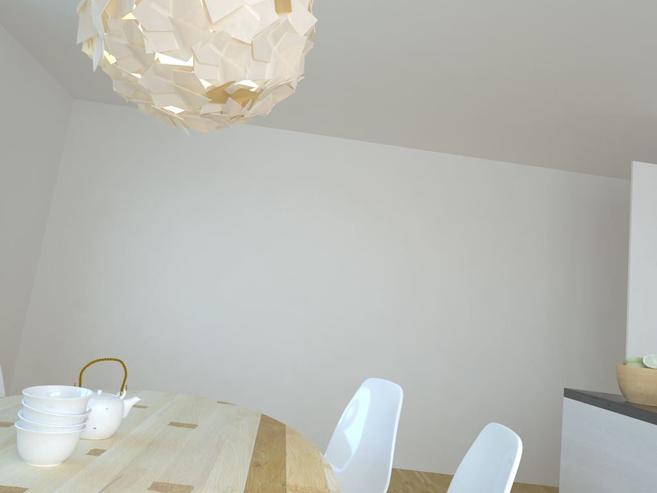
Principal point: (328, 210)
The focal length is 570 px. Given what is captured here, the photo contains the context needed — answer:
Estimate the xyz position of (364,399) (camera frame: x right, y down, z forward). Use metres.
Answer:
(0.15, 0.82, 2.46)

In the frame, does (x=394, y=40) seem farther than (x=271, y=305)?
No

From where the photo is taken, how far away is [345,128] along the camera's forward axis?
15.7 feet

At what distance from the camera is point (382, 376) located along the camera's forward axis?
474 cm

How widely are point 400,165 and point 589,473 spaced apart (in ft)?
10.3

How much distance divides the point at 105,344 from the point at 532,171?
3972 millimetres

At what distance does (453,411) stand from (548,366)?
2.98 ft

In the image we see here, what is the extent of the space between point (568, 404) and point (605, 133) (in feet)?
7.80

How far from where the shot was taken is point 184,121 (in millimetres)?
1501

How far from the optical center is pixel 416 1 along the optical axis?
280 cm

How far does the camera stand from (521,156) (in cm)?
495

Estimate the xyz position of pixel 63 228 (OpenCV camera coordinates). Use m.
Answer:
(-2.21, 0.15, 4.75)

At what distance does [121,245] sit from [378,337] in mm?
2296

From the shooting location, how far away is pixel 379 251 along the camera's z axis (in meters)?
4.92

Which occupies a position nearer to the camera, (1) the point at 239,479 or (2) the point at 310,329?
(1) the point at 239,479

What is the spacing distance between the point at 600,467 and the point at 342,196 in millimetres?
3112

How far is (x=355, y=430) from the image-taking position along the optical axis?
2421 mm

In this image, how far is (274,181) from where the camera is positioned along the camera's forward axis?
16.3 feet

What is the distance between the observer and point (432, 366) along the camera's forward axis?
4.79 metres

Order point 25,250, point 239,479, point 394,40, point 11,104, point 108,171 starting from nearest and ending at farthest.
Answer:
1. point 239,479
2. point 394,40
3. point 11,104
4. point 25,250
5. point 108,171

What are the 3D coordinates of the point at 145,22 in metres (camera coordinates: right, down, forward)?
(-0.42, -0.43, 1.31)

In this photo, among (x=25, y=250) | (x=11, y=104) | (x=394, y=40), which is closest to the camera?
(x=394, y=40)

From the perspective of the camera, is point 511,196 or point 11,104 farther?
point 511,196
